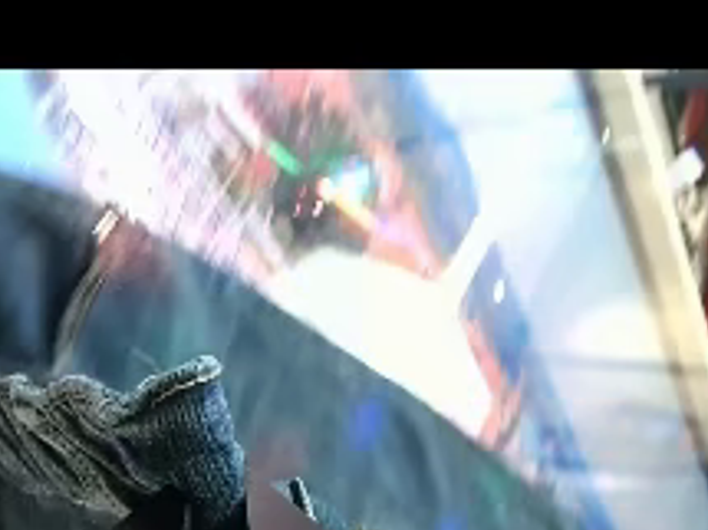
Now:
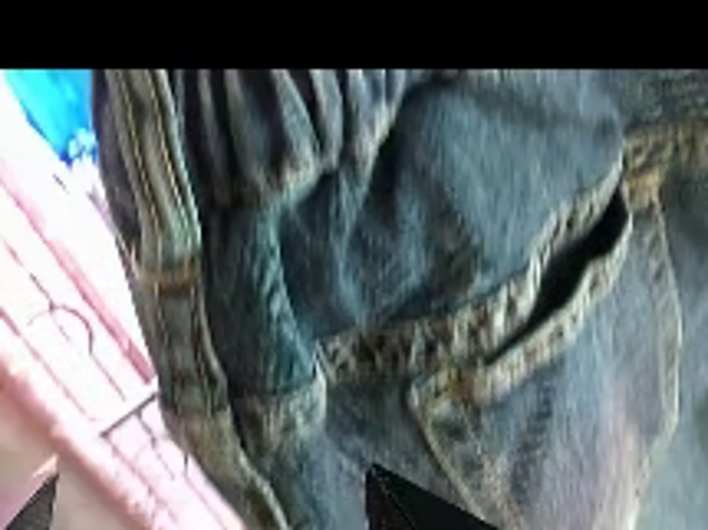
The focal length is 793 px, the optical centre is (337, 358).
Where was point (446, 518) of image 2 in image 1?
on the gripper
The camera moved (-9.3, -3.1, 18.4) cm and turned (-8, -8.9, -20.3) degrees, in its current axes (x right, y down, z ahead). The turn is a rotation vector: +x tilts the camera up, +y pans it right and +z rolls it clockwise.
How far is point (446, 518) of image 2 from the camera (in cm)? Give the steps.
In image 1: it moves with the camera, so can't triangulate
Estimated depth ≈ 13.5 cm
